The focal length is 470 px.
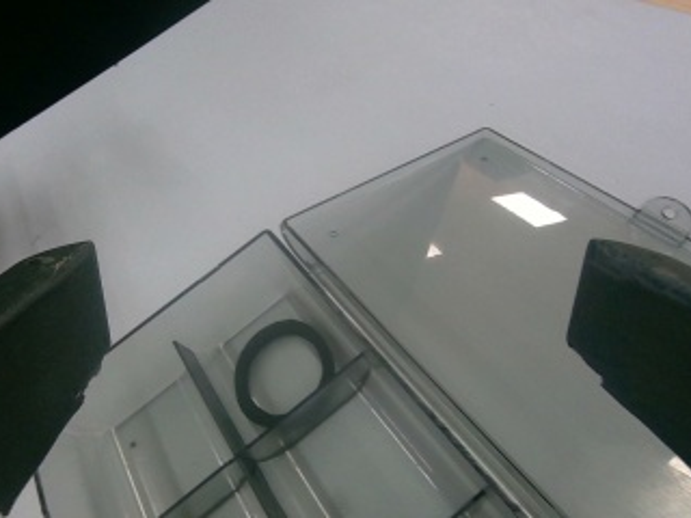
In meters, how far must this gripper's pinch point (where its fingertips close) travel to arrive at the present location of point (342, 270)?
0.115

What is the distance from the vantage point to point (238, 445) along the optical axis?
189 mm

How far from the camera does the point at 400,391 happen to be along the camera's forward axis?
0.189m

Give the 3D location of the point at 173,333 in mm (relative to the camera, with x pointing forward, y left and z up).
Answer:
(195, 74, -32)

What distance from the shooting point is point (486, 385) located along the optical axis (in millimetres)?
184

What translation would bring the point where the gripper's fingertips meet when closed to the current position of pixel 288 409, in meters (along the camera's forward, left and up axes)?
(0.081, 0.023, -0.056)

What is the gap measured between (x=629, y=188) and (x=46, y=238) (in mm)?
331

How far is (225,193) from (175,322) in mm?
106

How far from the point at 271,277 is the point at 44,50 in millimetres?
391

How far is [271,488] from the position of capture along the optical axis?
178 mm

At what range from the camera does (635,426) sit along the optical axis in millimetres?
167

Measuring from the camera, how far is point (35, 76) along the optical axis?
0.432 m

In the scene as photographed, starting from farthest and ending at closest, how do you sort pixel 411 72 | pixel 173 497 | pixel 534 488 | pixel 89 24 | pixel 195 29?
pixel 89 24, pixel 195 29, pixel 411 72, pixel 173 497, pixel 534 488

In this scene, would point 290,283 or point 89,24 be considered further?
point 89,24

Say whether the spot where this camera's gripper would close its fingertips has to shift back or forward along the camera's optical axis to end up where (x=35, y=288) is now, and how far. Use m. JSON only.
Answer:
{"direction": "back", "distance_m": 0.049}

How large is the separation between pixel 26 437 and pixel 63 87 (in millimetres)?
494

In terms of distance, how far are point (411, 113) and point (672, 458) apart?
0.651 feet

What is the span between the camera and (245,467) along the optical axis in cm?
17.5

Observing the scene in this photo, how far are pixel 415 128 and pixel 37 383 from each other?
238 millimetres

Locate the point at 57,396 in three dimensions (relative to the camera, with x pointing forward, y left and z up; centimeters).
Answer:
(6.5, 4.2, -2.0)

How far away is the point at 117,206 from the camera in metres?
0.293

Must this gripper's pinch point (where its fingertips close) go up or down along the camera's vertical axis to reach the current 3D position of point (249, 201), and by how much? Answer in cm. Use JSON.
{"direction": "up", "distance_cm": 3.9}

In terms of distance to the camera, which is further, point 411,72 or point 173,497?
point 411,72

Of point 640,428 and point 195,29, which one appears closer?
point 640,428

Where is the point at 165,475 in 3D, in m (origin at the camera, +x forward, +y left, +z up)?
(0.190, 0.076, -0.091)

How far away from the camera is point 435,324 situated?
0.201 metres

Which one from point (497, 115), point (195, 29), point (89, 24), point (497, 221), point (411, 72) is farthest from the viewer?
point (89, 24)
